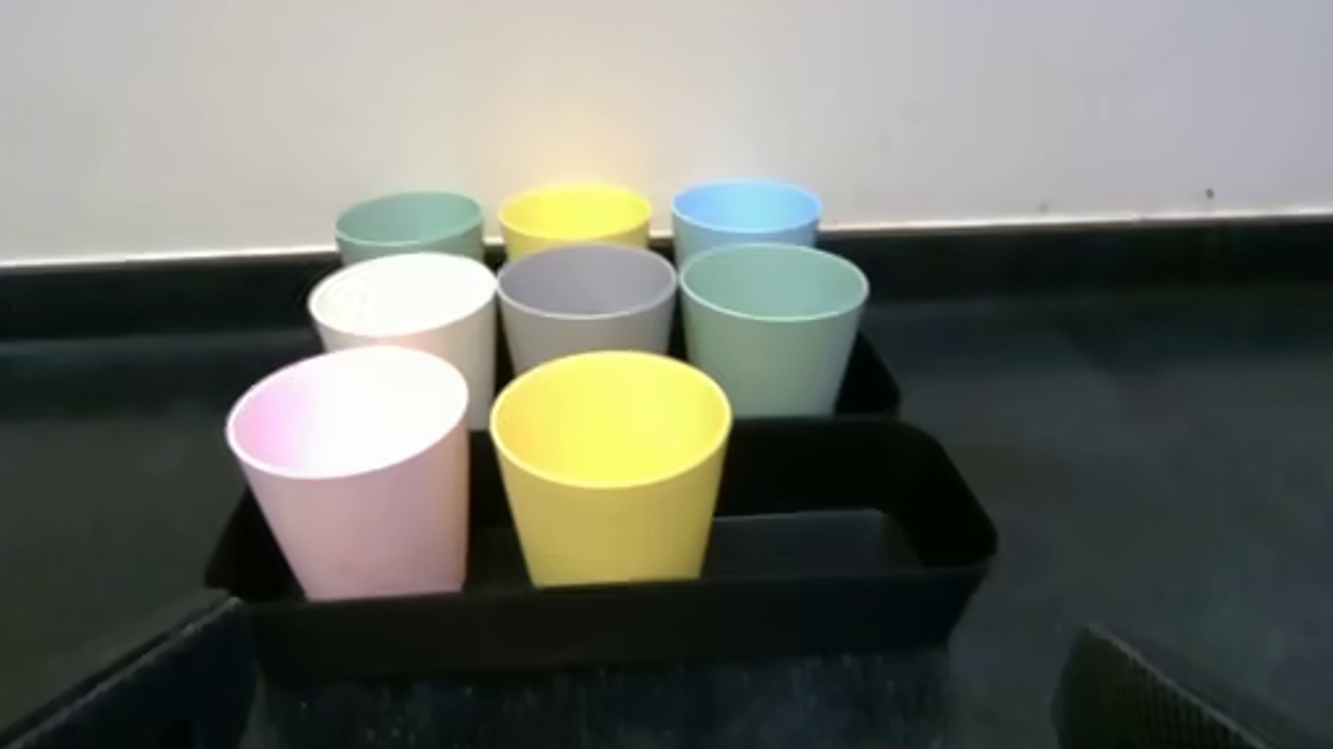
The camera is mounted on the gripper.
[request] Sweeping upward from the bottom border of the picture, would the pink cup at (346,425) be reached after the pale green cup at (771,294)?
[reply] no
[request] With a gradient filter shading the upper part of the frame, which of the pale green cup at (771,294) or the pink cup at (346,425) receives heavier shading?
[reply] the pale green cup
